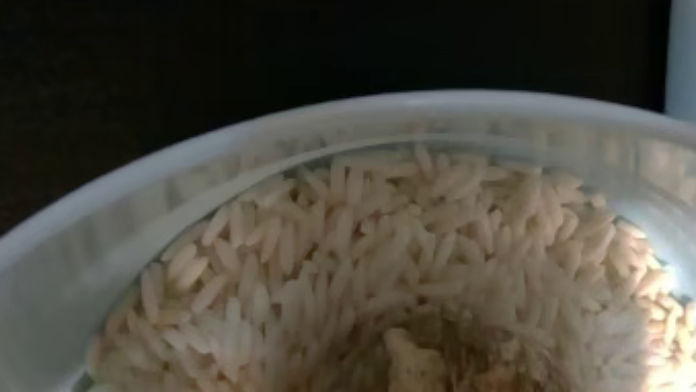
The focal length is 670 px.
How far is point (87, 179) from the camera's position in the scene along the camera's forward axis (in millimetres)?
98

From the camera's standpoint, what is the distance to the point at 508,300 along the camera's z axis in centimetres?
8.9

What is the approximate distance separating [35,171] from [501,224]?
0.06 m

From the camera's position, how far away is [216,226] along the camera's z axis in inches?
3.40

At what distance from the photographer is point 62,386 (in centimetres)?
8.7

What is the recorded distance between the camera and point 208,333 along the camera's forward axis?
0.286ft

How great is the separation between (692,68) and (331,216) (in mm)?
53

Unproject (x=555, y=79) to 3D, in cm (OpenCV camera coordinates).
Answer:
(2.9, -1.6, 9.1)

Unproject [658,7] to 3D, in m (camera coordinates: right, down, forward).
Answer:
(0.043, -0.026, 0.088)

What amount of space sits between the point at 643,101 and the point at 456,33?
0.094 feet

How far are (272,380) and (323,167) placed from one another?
0.095 feet

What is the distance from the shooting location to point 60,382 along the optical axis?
3.41 inches

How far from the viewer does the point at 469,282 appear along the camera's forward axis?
88mm

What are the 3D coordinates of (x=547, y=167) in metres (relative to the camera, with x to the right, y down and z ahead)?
(0.027, -0.004, 0.087)

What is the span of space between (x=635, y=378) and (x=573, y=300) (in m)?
0.02

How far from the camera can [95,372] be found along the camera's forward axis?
89mm

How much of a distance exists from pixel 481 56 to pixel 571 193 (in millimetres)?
23

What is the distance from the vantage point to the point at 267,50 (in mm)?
92
